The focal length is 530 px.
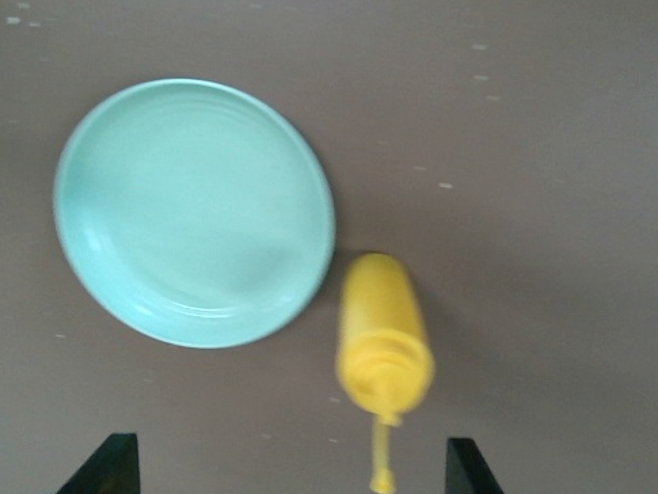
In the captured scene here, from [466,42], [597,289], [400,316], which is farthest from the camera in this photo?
[597,289]

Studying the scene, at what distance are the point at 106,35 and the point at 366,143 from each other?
195mm

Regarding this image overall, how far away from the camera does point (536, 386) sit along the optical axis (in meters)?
0.43

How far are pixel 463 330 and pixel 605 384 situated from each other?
13.0cm

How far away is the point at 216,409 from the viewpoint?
1.495 ft

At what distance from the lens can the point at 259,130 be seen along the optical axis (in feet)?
1.20

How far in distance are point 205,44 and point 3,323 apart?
29.0cm

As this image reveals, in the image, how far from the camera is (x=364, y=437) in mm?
456

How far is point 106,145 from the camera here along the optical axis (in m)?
0.37

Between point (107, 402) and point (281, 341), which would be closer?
point (281, 341)

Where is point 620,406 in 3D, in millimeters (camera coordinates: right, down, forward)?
(245, 134, 433)

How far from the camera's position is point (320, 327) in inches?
16.74

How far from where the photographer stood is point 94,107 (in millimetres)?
379

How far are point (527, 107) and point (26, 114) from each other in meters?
0.36

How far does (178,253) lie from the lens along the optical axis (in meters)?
0.40

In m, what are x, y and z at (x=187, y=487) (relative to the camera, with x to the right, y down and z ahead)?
(-0.132, 0.226, 0.485)

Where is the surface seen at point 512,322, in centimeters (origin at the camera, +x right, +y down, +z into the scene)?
(14.5, 6.0, 41.4)

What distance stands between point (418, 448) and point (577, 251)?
21.4cm

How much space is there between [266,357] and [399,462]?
0.15m

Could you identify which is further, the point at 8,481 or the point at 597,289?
the point at 8,481

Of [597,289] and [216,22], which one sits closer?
[216,22]

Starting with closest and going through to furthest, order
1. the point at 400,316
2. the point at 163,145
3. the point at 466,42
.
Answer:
the point at 400,316, the point at 466,42, the point at 163,145

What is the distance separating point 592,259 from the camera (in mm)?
395
